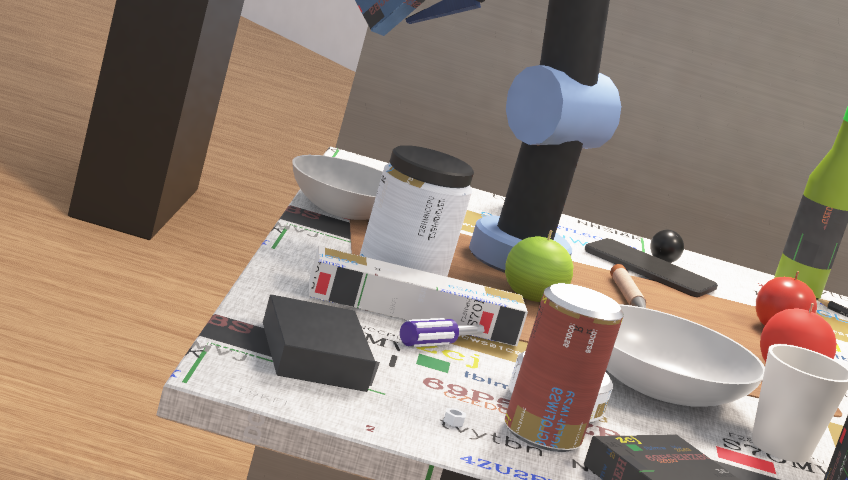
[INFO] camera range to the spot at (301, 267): 1.7 m
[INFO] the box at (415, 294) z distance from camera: 1.6 m
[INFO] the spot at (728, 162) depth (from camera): 2.3 m
